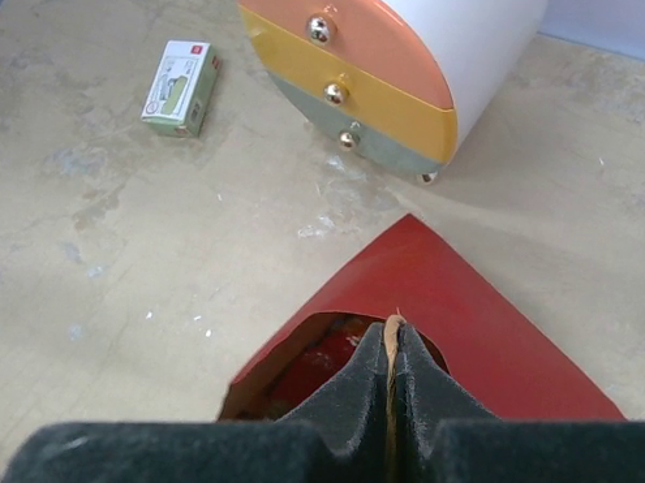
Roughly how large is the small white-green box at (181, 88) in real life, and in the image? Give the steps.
Real size ≈ 11.8 cm
Edges: (166, 134), (197, 42)
Size in pixels = √((197 - 166)² + (134 - 42)²) = 97 px
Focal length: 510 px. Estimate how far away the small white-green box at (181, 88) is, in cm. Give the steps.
Depth = focal length · real size / size in pixels = 510 · 11.8 / 97 = 62.0 cm
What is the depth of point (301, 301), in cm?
54.4
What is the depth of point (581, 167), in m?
0.567
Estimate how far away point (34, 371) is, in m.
0.541
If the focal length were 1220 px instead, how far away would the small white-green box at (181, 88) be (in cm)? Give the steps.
Depth = focal length · real size / size in pixels = 1220 · 11.8 / 97 = 148.4 cm
